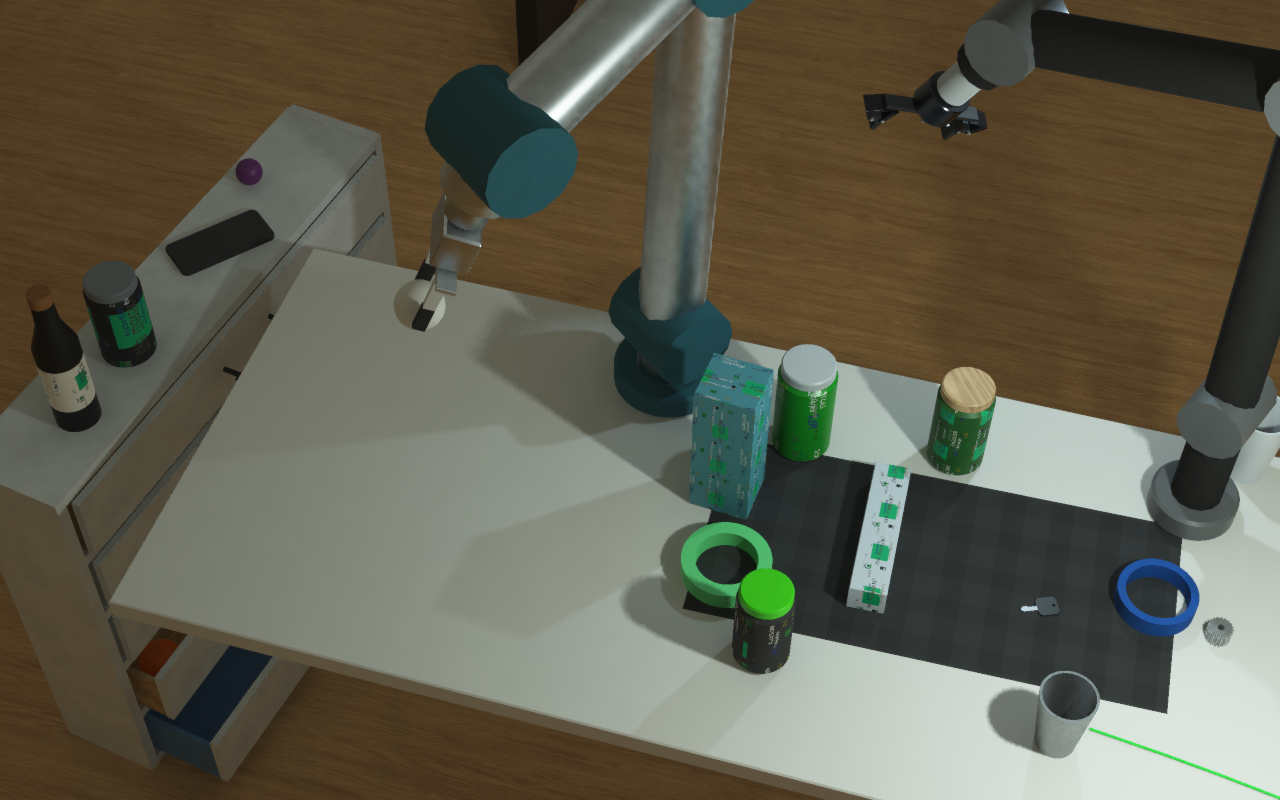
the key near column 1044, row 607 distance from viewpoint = 2.22 m
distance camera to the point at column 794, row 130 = 3.87 m
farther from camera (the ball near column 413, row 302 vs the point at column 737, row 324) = The point at column 737, row 324
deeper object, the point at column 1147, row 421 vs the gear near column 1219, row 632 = The point at column 1147, row 421
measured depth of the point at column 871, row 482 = 2.30 m
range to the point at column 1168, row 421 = 3.36 m
